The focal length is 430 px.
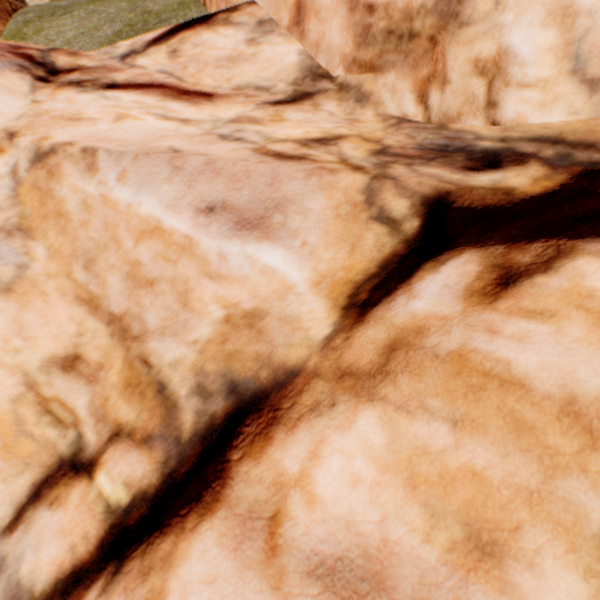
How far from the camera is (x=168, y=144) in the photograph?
4.20 metres

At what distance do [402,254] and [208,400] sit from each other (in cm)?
170

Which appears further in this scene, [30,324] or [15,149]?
[15,149]

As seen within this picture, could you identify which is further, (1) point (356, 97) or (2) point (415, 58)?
(1) point (356, 97)

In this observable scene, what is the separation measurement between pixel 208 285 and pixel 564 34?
11.9ft

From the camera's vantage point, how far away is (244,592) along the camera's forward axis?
2112 mm

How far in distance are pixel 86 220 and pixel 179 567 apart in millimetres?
3137

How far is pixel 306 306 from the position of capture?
10.3ft

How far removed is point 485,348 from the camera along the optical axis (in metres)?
2.23

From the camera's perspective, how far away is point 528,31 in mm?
3401

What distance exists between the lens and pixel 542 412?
1.95 metres

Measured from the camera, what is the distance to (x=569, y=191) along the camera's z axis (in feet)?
9.67

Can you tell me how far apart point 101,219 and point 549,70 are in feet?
14.0

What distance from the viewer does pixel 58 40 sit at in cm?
887

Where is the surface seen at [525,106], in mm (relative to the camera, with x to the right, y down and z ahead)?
(1998, -1723, 3633)

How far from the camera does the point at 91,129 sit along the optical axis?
472 centimetres

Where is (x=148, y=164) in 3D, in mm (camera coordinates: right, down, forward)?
(-1459, -1317, 3991)

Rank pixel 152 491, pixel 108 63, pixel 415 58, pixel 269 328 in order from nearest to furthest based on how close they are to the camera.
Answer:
pixel 152 491 < pixel 269 328 < pixel 415 58 < pixel 108 63

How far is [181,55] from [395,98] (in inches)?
141

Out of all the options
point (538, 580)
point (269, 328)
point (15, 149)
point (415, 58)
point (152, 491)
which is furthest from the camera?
point (15, 149)

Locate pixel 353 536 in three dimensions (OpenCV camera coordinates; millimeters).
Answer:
(234, 1017, 2024)

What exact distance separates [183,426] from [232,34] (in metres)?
5.83

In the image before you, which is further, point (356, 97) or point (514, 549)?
point (356, 97)
